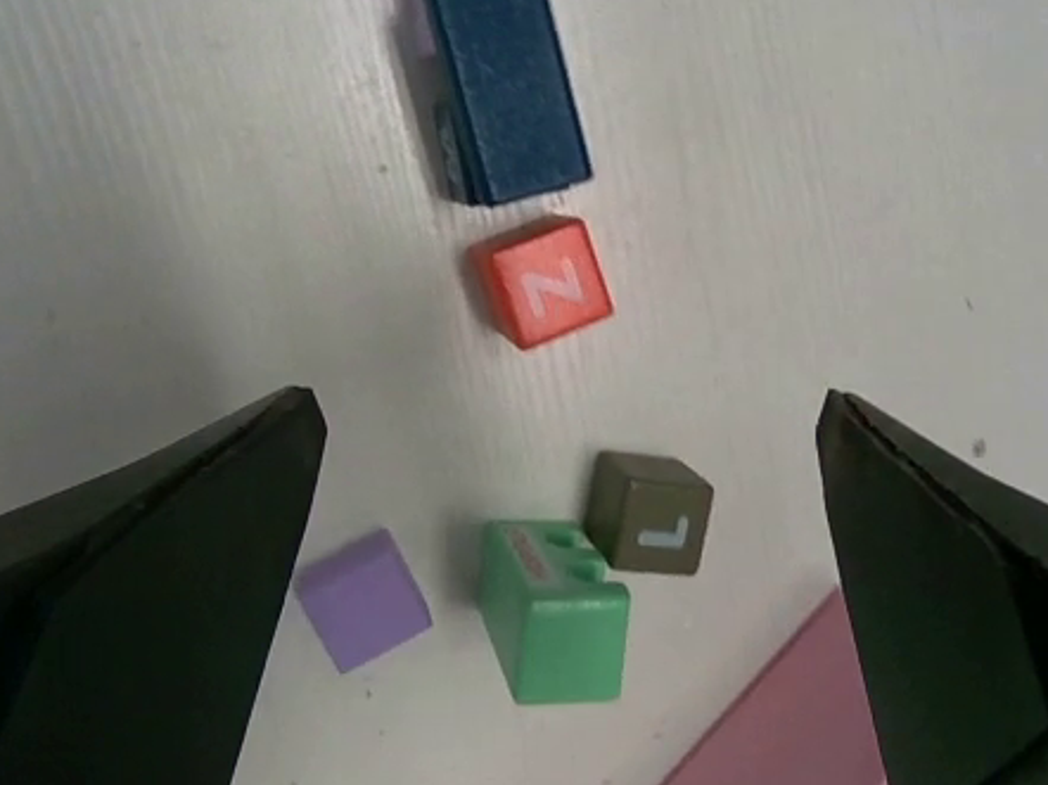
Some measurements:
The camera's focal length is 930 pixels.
<question>For someone standing across from the camera and looking straight back at it, is the loose lilac cube at <363, 598> to the right or left of the olive cube at <648, 511>?</question>
<answer>right</answer>
<question>Should a gripper that must stay clear of the loose lilac cube at <363, 598> avoid moving right from the olive cube at <648, 511>, as seen by the camera?</question>
<answer>no</answer>
